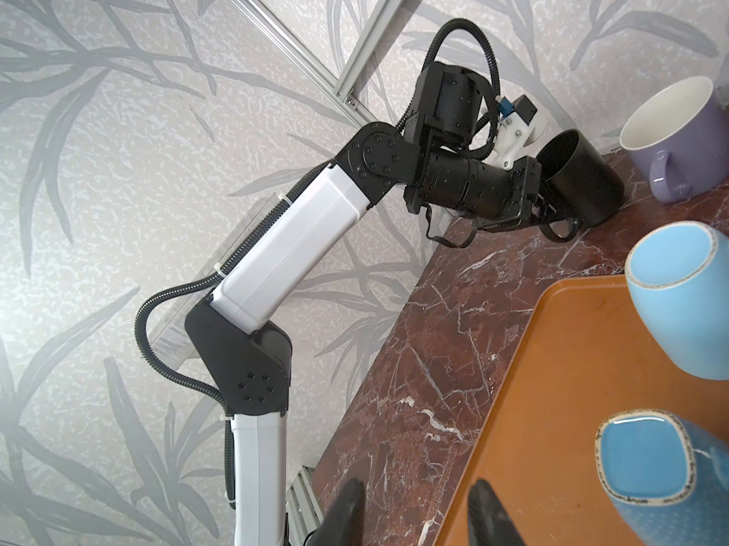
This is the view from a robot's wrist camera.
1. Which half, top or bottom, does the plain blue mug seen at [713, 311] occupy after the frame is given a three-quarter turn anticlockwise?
Bottom
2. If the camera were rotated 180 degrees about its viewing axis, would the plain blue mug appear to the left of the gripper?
Yes
